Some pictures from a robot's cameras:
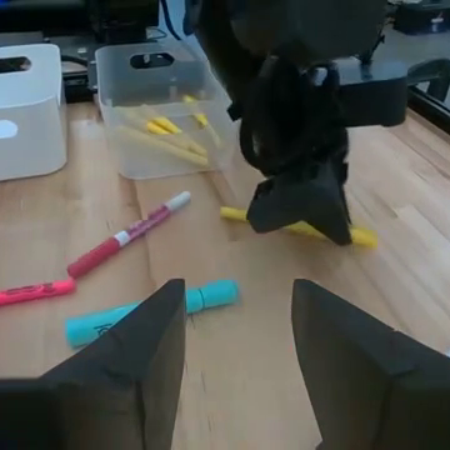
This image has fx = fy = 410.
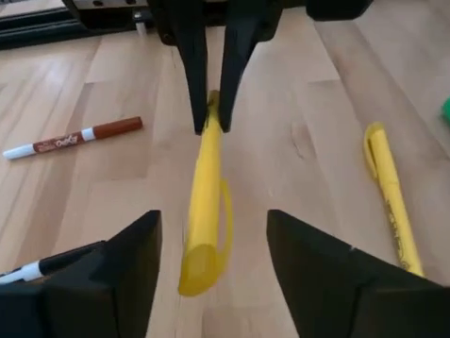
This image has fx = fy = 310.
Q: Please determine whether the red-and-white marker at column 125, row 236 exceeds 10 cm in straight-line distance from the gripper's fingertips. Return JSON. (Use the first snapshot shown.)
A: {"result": true}
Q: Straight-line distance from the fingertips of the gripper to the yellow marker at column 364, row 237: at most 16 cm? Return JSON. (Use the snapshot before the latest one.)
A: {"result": false}
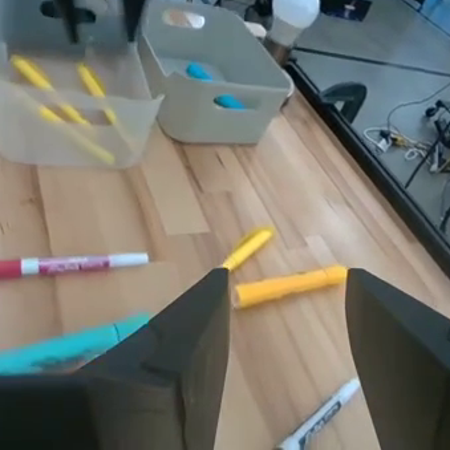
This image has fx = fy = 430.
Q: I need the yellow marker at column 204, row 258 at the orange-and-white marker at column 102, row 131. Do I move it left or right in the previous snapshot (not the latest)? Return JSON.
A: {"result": "left"}
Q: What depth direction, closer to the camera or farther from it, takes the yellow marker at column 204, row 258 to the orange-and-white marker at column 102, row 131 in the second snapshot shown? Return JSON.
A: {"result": "farther"}
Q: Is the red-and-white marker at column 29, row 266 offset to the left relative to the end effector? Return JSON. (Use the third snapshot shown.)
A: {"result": true}
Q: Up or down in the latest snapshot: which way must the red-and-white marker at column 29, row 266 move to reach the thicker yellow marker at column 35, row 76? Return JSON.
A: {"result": "up"}
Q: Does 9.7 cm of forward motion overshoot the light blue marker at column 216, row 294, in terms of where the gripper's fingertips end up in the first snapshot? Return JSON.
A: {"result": false}
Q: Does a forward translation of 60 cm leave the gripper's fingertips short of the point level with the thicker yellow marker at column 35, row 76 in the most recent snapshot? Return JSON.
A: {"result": false}
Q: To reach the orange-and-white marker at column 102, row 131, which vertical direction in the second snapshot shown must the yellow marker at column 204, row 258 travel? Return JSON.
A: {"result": "up"}
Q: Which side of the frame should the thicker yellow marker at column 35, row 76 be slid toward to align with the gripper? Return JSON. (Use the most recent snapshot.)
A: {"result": "right"}
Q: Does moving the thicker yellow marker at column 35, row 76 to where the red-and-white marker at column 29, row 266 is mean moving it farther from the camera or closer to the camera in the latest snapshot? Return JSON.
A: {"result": "closer"}
